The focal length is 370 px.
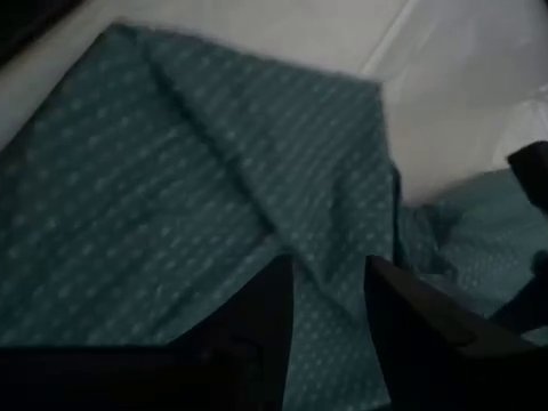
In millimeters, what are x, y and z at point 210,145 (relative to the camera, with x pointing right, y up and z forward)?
(-32, 30, 190)

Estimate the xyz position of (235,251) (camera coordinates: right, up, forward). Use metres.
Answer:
(-0.019, -0.024, 0.194)

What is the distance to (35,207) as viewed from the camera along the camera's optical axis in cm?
15.9

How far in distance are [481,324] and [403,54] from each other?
0.26 m

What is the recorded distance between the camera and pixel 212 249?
0.19 meters

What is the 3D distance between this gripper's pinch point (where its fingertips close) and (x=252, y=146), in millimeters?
108

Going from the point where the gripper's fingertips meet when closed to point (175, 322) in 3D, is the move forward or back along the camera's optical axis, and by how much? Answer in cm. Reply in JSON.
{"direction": "forward", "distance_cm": 6.8}

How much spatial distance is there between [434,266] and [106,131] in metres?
0.23

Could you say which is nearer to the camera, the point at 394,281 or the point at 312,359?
the point at 394,281

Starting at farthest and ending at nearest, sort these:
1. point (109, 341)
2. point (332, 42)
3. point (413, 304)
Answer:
point (332, 42)
point (109, 341)
point (413, 304)

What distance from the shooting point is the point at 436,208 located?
286 mm

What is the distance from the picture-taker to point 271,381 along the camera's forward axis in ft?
0.23

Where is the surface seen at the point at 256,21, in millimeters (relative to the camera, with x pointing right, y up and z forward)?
(-10, 107, 215)

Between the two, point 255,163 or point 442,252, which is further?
point 442,252

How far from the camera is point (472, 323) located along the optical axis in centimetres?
6.3

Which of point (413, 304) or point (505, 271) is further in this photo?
point (505, 271)

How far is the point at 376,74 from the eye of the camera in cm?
26.2

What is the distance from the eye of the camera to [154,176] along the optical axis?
0.599 ft

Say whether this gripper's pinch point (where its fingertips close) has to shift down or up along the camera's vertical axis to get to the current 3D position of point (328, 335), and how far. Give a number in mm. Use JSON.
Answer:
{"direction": "down", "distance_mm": 56}

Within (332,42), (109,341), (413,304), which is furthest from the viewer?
(332,42)

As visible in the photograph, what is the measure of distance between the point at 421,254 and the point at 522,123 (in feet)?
0.72

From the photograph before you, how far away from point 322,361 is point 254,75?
166 mm

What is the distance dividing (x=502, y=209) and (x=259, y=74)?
0.26m

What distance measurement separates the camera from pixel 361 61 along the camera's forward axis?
0.835 ft

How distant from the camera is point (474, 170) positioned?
12.53 inches

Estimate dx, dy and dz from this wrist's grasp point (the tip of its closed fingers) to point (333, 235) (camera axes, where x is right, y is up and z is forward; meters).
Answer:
(0.017, 0.002, 0.113)

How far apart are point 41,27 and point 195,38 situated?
2.55 inches
